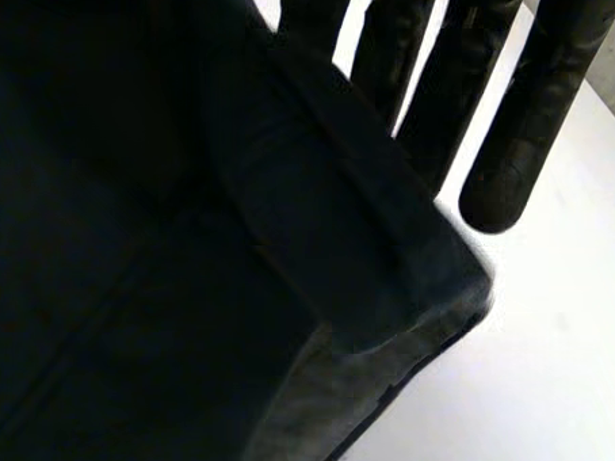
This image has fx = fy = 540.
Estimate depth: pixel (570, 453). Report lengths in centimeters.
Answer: Approximately 24.1 centimeters.
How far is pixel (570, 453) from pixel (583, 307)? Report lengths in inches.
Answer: Close to 4.1 inches.
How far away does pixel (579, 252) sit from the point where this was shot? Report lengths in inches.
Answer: The depth is 13.8 inches.
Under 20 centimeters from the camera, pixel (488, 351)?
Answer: No
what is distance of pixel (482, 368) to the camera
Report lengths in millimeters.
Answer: Maybe 243 millimeters.
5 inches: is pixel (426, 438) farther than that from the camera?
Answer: Yes
